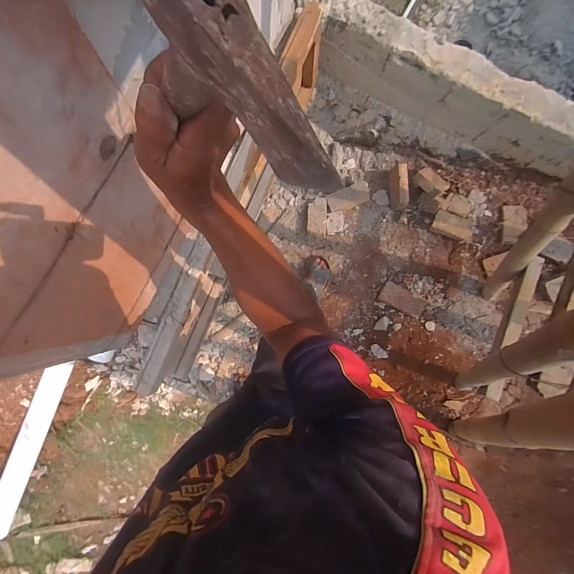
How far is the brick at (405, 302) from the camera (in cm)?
118.0
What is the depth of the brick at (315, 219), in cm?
130.0
